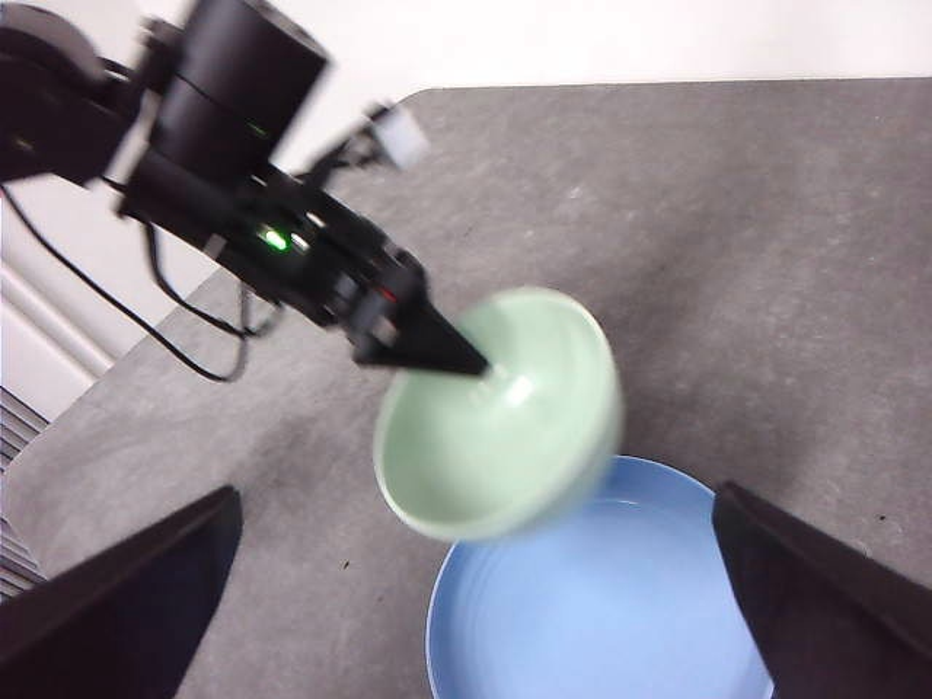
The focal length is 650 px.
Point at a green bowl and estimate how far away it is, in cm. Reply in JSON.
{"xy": [487, 455], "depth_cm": 38.9}
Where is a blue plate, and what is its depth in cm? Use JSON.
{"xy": [606, 603], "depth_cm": 38.6}
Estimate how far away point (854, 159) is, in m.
0.567
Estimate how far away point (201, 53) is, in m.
0.279
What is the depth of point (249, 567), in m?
0.506
